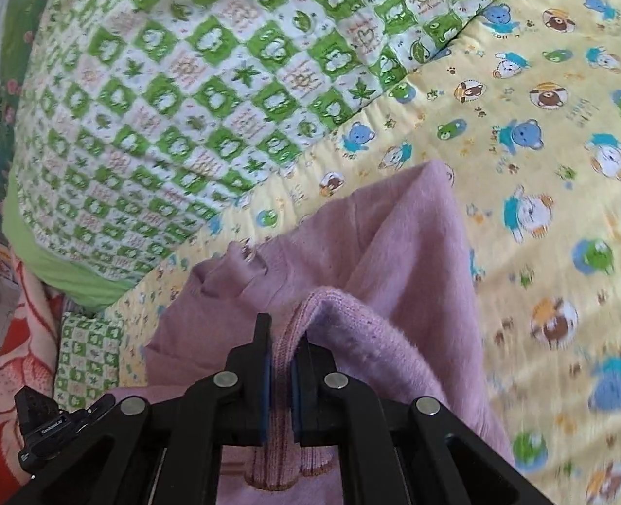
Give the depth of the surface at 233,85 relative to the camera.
approximately 0.266 metres

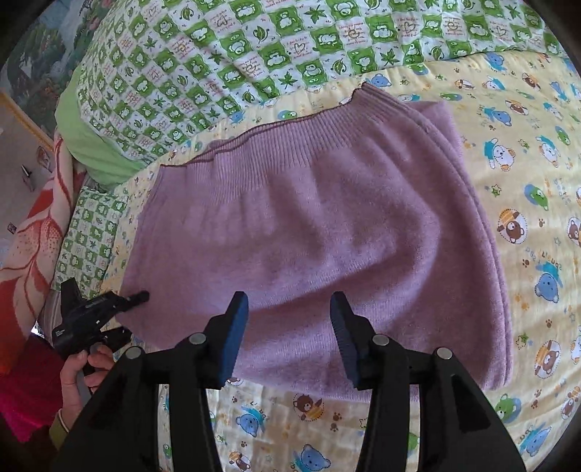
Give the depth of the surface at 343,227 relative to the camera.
approximately 0.173 metres

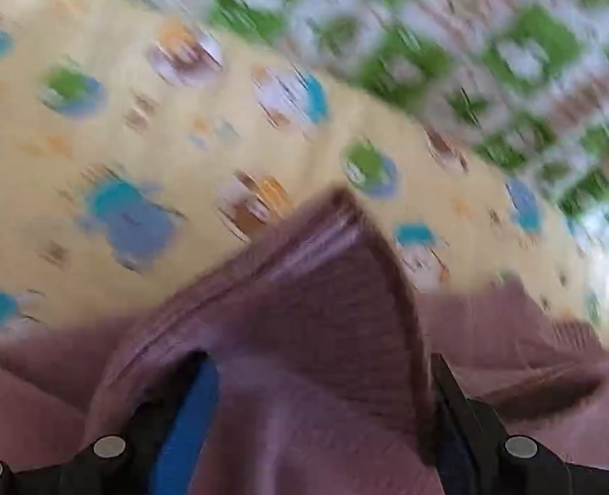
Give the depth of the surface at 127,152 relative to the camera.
approximately 0.152 metres

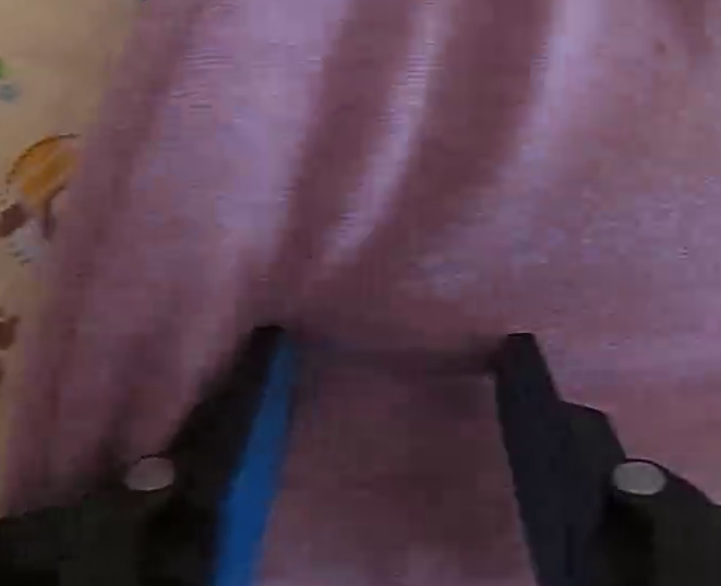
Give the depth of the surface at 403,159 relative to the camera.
approximately 0.125 metres

